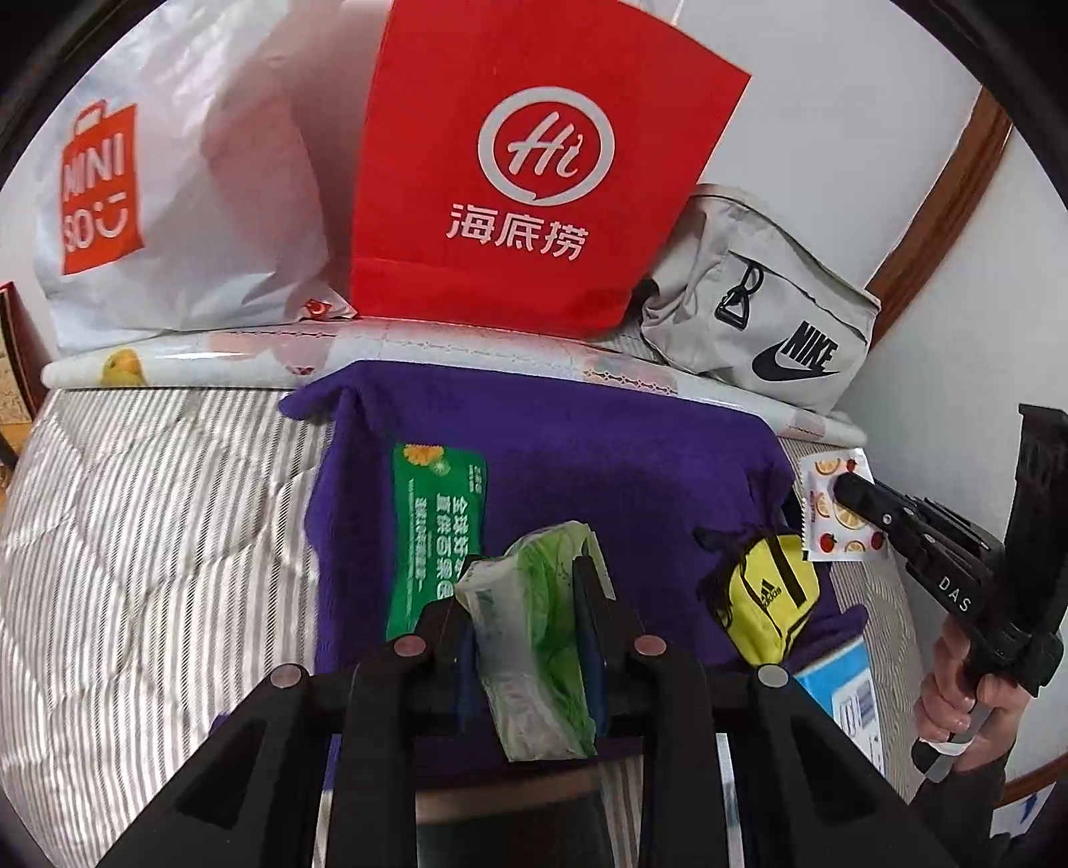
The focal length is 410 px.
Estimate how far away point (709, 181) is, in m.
0.324
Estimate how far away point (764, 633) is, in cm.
19.5
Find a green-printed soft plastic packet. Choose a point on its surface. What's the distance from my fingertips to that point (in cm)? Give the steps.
Where the fingertips would meet: at (526, 571), depth ≈ 13.1 cm
Green-printed soft plastic packet: at (439, 486), depth ≈ 21.7 cm
Ahead = object depth − fingertip depth = 21.7 − 13.1 = 8.6 cm
Right of the fingertips ≈ -4.7 cm
Down from the fingertips ≈ -2.3 cm
Total distance = √(ahead² + right² + down²) = √(8.6² + (-4.7)² + (-2.3)²) = 10.1 cm
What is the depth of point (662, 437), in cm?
29.0
